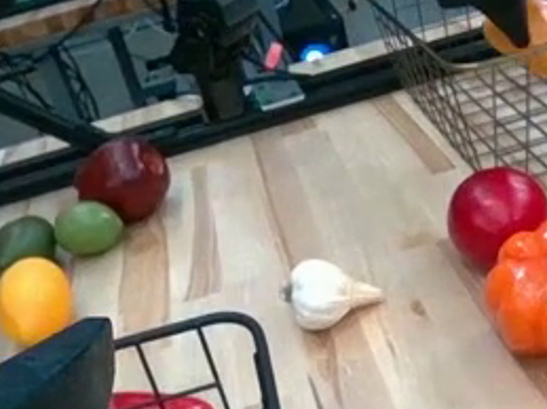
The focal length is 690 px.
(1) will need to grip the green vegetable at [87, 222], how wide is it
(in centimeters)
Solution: 5.8 cm
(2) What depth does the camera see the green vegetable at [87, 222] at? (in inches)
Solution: 23.5 in
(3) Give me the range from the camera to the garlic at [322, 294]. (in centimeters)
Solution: 44.4 cm
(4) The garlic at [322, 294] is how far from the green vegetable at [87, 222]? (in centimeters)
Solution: 25.3 cm
